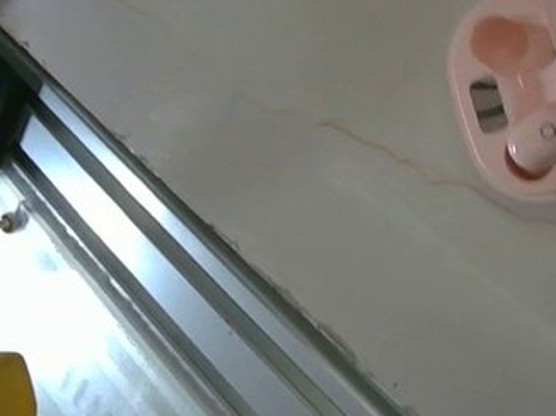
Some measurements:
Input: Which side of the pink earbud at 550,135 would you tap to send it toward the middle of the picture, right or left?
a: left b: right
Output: b
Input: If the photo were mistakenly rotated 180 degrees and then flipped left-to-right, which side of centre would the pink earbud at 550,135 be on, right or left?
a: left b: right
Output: b
